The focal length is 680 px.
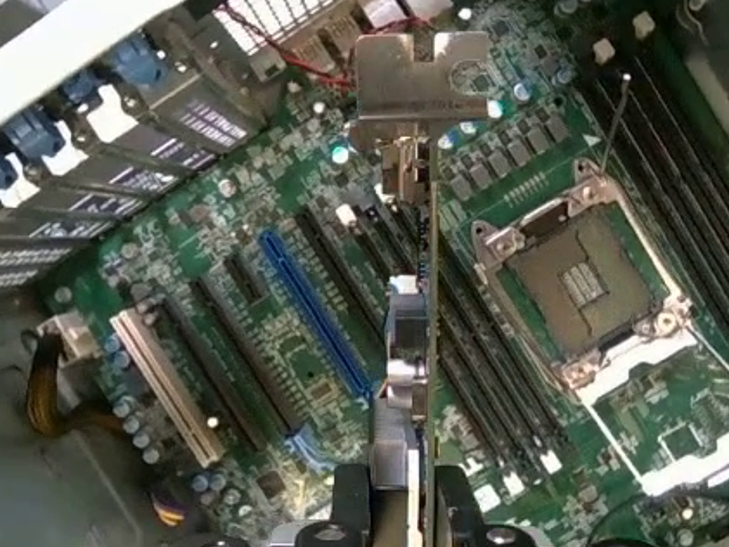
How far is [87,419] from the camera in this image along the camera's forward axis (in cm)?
32.0

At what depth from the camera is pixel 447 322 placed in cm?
32.8

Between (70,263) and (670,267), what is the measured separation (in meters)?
0.293

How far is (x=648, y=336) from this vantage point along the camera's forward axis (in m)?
0.319

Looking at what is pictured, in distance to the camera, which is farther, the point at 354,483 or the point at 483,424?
the point at 483,424

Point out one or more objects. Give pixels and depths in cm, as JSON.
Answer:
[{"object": "gpu", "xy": [406, 378], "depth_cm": 15.0}, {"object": "empty processor socket", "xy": [577, 279], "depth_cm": 32.4}]

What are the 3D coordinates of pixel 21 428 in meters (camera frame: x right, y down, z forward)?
(-0.146, 0.066, 0.282)

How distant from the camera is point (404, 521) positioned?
0.456 ft

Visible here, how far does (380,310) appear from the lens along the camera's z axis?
329mm

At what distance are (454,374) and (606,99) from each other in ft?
0.482

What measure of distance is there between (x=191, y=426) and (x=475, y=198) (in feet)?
0.572

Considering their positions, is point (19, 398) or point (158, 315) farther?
point (158, 315)

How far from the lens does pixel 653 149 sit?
32.0cm

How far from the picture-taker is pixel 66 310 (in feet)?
1.117

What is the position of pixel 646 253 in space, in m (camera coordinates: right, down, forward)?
(0.132, -0.009, 0.323)

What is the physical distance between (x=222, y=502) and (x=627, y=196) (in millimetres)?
248

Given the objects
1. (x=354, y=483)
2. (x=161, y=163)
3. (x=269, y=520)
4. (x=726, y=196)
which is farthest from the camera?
(x=269, y=520)

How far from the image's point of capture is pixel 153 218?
33.6 centimetres
